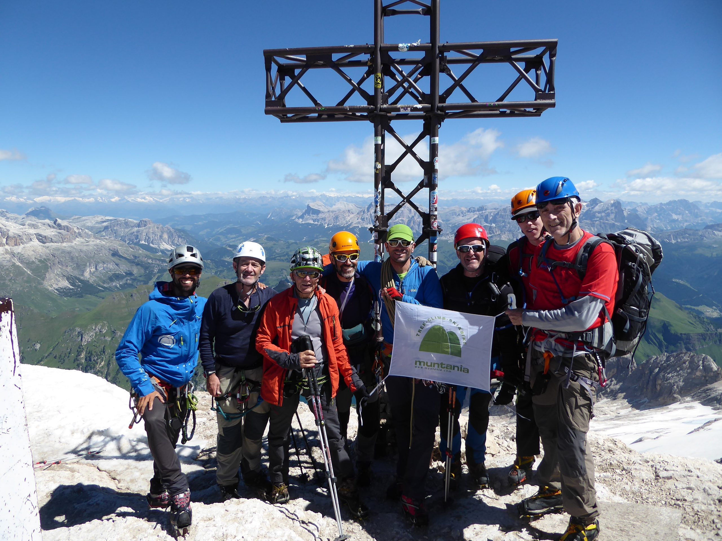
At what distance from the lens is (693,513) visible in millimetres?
5660

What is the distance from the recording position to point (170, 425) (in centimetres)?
608

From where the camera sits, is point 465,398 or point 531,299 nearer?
point 531,299

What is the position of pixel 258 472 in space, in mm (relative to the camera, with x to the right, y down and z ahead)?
(-1956, 3856, 6715)

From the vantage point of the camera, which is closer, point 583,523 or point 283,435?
point 583,523

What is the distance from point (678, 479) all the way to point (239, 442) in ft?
26.2

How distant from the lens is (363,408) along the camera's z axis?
6965 millimetres

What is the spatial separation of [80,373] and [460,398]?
1452cm

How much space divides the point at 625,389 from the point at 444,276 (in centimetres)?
9298

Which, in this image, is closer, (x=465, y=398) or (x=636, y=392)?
(x=465, y=398)

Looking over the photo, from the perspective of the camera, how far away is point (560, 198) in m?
4.85

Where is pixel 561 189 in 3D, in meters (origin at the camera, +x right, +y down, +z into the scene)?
(2.77, -1.12, 4.88)

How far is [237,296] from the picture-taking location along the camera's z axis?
633 centimetres

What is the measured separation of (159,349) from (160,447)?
1533 mm

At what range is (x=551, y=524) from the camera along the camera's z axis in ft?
18.8

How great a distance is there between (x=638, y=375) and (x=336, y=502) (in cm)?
9667

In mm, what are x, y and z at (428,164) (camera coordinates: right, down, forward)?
(1972, -3105, 10344)

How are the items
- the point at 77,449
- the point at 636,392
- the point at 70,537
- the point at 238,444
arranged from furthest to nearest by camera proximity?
the point at 636,392, the point at 77,449, the point at 238,444, the point at 70,537

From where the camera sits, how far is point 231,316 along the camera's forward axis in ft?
20.3

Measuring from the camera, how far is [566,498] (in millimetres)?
5066

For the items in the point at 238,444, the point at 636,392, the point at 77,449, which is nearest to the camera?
the point at 238,444

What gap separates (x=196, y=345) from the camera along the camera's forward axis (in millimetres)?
6336

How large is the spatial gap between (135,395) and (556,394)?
21.7 feet
